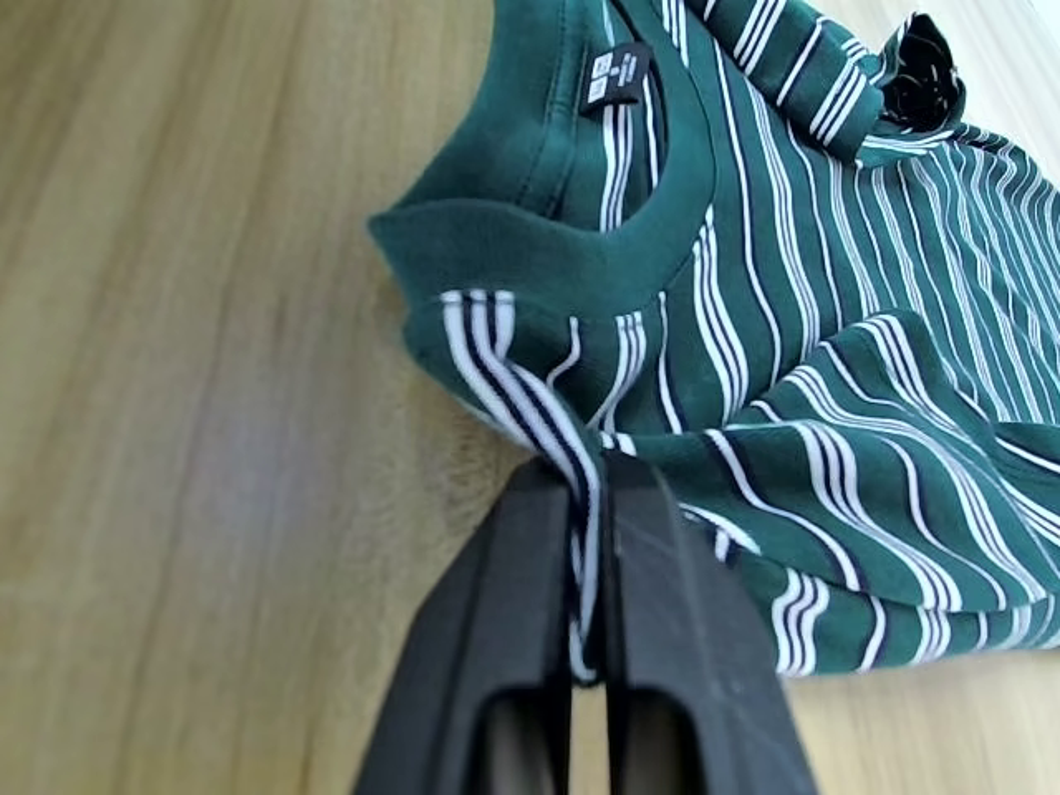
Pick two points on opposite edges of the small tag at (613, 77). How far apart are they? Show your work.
Real size ~ 1.7 cm
Opposite edges: (590, 72), (642, 85)
Size in pixels = sqrt((642 - 590)**2 + (85 - 72)**2) = 54 px
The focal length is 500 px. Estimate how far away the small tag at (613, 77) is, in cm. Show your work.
Distance = focal length * real size / size in pixels = 500 * 1.7 / 54 = 15.7 cm
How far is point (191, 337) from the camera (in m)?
0.096
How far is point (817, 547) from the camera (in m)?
0.124
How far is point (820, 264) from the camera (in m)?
0.176
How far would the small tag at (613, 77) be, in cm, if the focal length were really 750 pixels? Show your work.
Distance = focal length * real size / size in pixels = 750 * 1.7 / 54 = 23.6 cm
